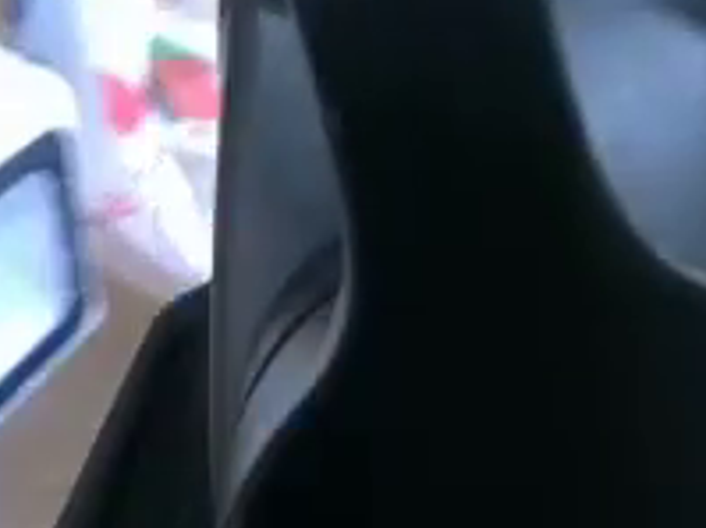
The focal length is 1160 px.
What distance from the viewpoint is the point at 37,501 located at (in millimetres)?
623

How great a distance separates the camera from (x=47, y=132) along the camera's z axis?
38.9 centimetres

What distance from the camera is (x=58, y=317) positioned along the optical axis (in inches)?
16.73

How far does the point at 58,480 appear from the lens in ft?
2.089

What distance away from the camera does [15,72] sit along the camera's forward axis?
0.396 m

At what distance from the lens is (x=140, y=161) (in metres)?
0.441

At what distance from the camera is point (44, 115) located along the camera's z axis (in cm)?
38.9
